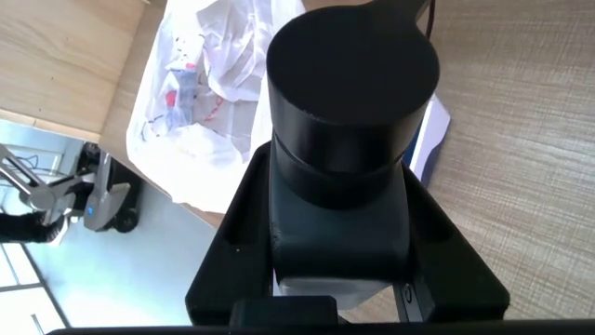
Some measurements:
Prompt: Find the depth of the point at x=561, y=76.
Response: That's 0.222 meters.

Prompt: Which of the two, the point at x=500, y=70 or the point at x=414, y=251, is further from the camera?
Response: The point at x=500, y=70 is the more distant one.

Prompt: Depth-wise, the point at x=204, y=304 or the point at x=505, y=243: which comes first?
Response: The point at x=204, y=304, I think.

Prompt: checking depth order, the point at x=284, y=130 or the point at x=135, y=21 nearer the camera?
Response: Closer: the point at x=284, y=130

Prompt: dist the point at x=284, y=130 to the point at x=561, y=76?
Response: Best guess: 0.261 meters.

